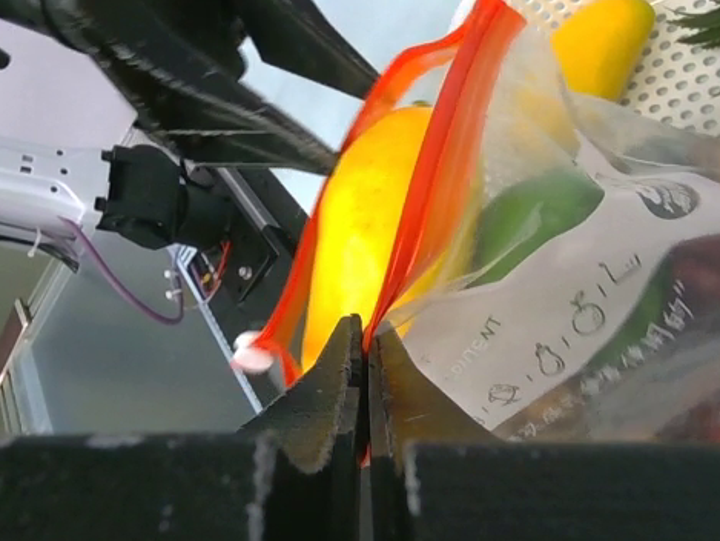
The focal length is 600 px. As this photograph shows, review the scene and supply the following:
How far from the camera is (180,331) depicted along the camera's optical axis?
0.70m

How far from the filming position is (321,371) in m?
0.10

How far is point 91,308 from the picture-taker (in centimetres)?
85.8

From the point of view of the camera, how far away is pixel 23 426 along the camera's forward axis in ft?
3.03

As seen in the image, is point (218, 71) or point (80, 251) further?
point (80, 251)

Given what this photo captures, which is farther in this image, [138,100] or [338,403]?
[138,100]

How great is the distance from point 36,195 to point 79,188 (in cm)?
3.6

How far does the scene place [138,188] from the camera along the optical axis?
563mm

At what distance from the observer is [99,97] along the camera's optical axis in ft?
2.74

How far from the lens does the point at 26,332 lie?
0.99 metres

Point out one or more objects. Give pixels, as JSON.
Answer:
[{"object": "zipper", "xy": [441, 137]}]

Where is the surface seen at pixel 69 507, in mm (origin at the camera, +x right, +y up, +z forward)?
(-16, -13, 33)

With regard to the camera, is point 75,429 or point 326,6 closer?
point 326,6

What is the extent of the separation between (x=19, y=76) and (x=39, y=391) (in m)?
0.46

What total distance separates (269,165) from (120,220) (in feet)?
1.10

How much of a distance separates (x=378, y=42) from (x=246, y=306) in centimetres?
29.5

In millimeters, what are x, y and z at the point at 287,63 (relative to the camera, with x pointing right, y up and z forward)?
(-35, 99, 286)

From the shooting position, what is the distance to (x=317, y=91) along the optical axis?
2.044ft
